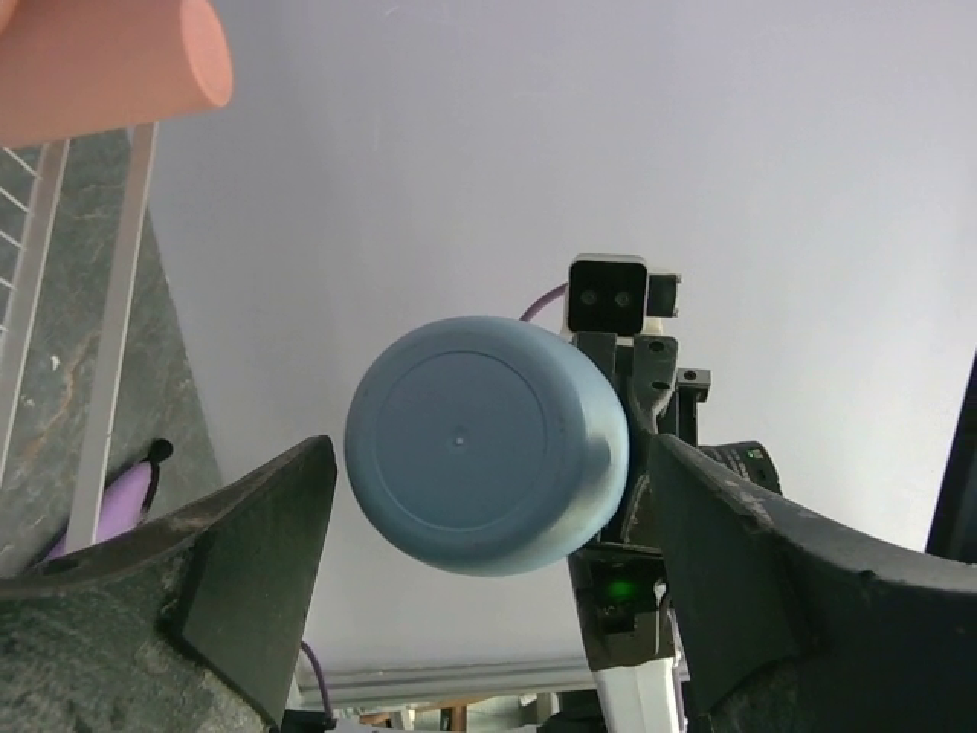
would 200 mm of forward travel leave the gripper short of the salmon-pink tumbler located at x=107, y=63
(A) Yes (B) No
A
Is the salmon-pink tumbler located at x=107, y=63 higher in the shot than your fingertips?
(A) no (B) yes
B
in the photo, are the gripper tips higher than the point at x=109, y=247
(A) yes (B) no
B
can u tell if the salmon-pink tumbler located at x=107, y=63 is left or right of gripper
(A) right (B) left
B
